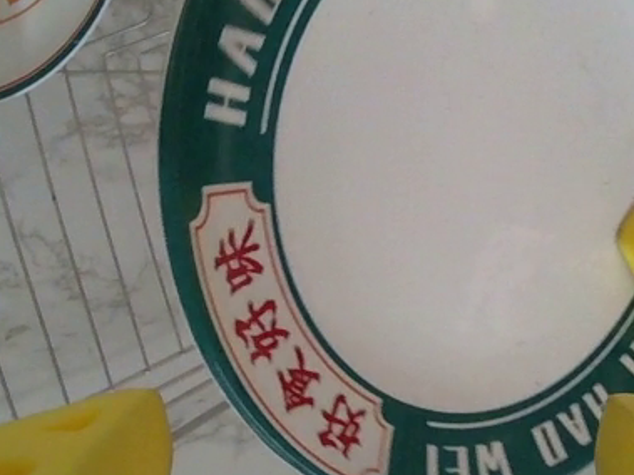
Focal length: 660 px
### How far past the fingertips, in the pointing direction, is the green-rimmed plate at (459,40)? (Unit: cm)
9

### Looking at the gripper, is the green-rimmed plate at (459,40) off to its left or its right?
right

